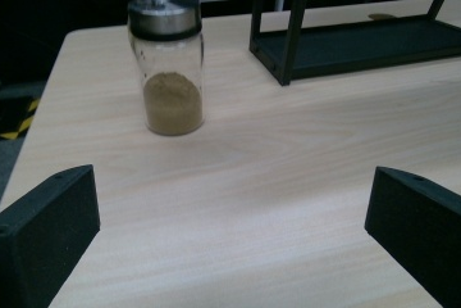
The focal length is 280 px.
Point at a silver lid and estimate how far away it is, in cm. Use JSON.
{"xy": [164, 18], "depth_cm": 23.2}
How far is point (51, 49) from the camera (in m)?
1.711
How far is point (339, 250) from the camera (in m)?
0.191
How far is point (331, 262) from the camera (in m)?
0.185
